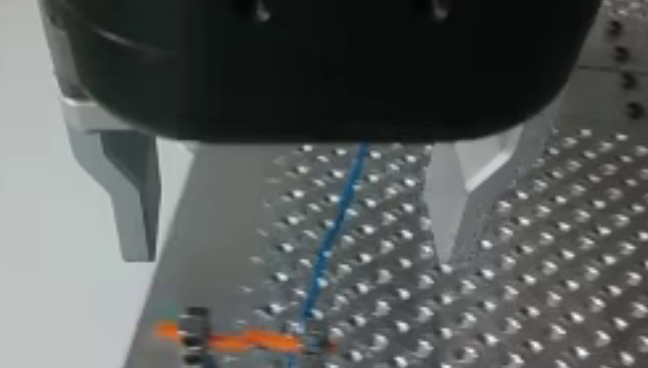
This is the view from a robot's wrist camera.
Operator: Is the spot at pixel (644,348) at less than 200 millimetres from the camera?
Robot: no
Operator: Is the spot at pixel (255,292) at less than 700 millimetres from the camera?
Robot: yes
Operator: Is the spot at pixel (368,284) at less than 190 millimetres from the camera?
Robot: no
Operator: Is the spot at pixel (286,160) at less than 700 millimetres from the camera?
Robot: yes
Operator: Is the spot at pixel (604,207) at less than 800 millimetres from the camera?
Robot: yes
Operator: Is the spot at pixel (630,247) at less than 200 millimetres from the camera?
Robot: no
